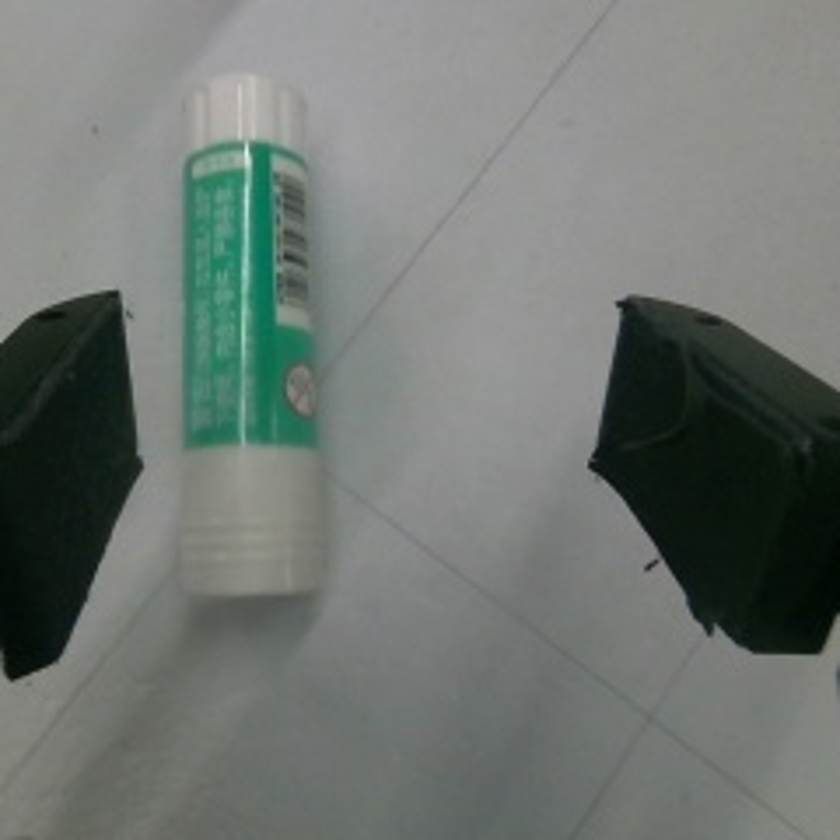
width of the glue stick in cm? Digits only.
2.3

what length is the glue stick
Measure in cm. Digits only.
9.5

